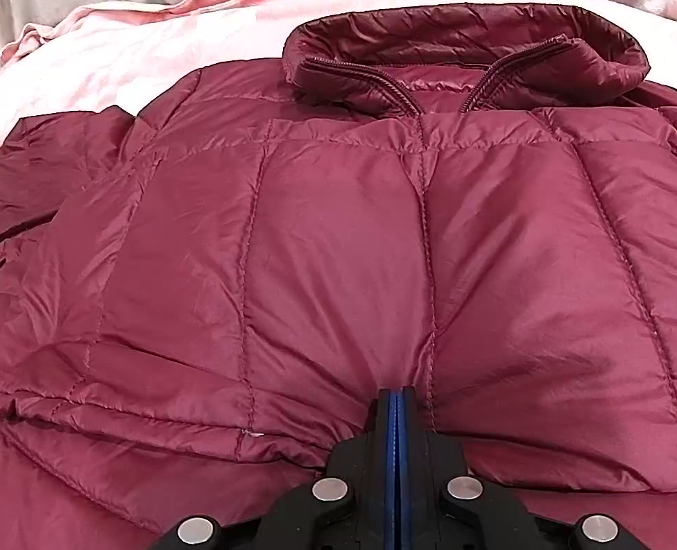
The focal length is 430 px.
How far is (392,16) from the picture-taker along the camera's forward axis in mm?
249

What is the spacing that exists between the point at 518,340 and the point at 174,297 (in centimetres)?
10.9

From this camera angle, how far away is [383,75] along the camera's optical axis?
198mm

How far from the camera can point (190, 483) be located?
0.102m

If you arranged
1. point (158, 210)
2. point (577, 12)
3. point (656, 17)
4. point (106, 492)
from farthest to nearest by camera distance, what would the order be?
point (656, 17), point (577, 12), point (158, 210), point (106, 492)

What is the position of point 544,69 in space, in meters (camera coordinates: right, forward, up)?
(0.089, 0.162, 0.095)

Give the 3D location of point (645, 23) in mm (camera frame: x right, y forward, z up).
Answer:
(249, 248, 221)

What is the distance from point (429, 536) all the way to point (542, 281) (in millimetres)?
76

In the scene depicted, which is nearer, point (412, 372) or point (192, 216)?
point (412, 372)

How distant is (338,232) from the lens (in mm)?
140

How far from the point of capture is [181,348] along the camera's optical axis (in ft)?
0.416

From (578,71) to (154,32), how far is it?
478 mm

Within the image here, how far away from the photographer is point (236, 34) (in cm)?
37.4

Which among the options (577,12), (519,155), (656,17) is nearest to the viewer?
(519,155)

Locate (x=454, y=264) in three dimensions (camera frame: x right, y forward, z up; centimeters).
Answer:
(3.5, 12.5, 0.3)

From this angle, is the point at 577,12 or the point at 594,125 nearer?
the point at 594,125

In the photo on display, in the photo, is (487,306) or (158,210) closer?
(487,306)

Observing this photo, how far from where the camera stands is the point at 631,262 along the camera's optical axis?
0.352 ft

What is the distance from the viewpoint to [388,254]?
0.133m

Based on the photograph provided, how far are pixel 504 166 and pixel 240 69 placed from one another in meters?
0.223

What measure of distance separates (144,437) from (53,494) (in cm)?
4.7

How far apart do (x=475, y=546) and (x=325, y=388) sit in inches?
2.43

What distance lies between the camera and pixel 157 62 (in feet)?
1.255
